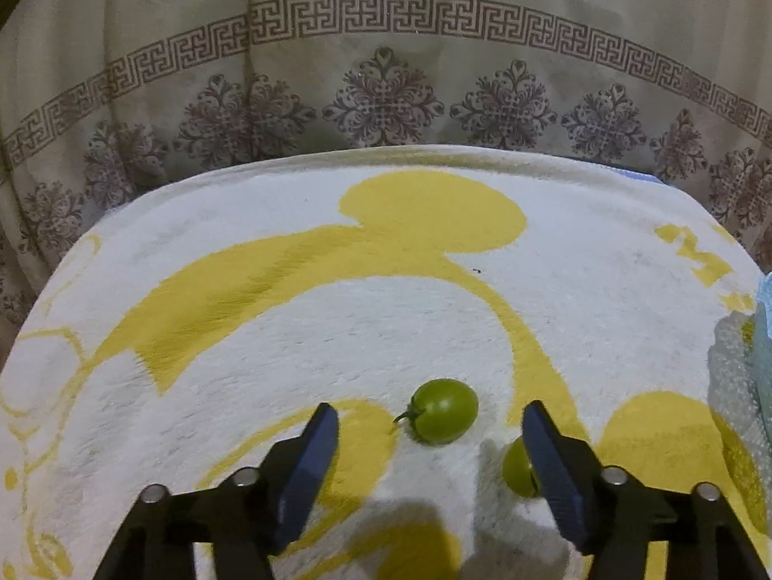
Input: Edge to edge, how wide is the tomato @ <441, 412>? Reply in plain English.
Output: From the image, the width of the tomato @ <441, 412> is estimated at 2.8 cm.
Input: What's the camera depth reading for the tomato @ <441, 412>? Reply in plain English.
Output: In camera coordinates, the tomato @ <441, 412> has a depth of 14.0 cm.
